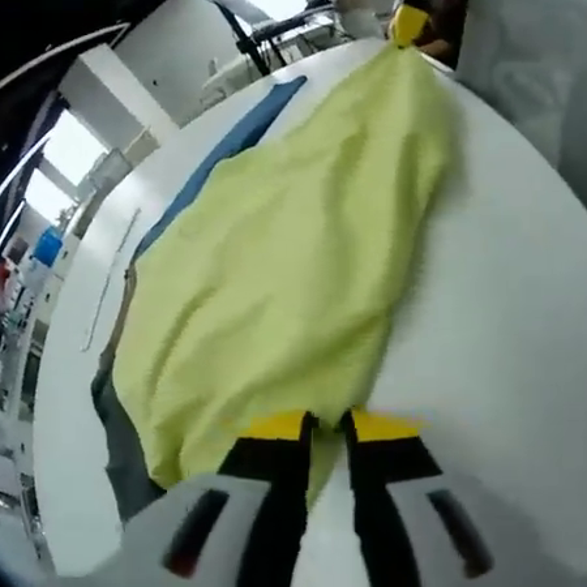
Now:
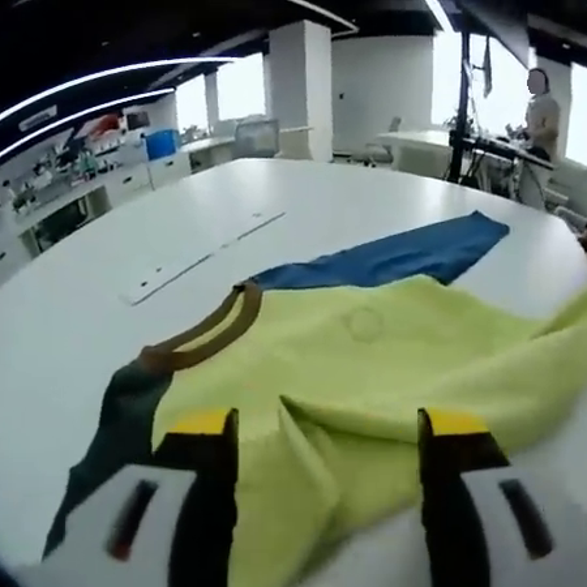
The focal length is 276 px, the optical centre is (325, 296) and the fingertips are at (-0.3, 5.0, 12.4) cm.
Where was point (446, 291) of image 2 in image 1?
[239, 157]
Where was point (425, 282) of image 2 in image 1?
[222, 164]
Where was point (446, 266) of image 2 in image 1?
[240, 143]
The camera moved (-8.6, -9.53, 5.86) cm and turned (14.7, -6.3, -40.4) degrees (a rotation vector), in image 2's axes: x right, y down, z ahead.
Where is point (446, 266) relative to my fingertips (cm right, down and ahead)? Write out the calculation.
Match in image 1: (240, 143)
Lens distortion: large, but it has little effect on this depth
With the camera's turn undone = (240, 143) rotated by (-14.7, 6.3, 40.4) degrees = (360, 216)
Shift in x = 360 − 446 = -86 px
Pixels from centre = 360 − 325 = 35 px
Depth = (focal length × move right − pixels from centre × move ahead) / shift = (276 × (-8.6) − 35 × 5.86) / (-86) = (-2373.6 − 205.1) / (-86) = -2578.7 / (-86) = 30.0 cm
Right of the camera ≈ 14.3 cm
Down from the camera ≈ -3.5 cm
Offset = (right, down, depth) − fingertips = (14.3, -3.5, 30.0) − (-0.3, 5.0, 12.4) = (14.6, -8.5, 17.6) cm
Is that point where the fingertips would close? no
